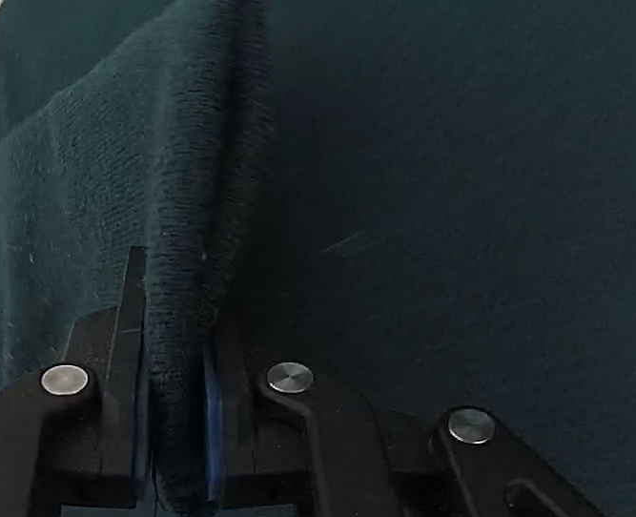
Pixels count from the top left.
nearest pick (the spot at pixel [253, 435], the spot at pixel [604, 106]): spot at pixel [253, 435]
farther object (the spot at pixel [355, 443] | the spot at pixel [610, 108]): spot at pixel [610, 108]
3D distance between the spot at pixel [604, 106] and the spot at pixel [355, 443] (cm): 11.2
the spot at pixel [84, 337] distance from viewpoint (cm): 9.1
estimated depth of the spot at pixel [495, 273] (cm): 15.7
the spot at pixel [548, 76] camera distance (cm): 14.7
the spot at pixel [610, 108]–the spot at pixel [548, 76] distance (cm): 2.0
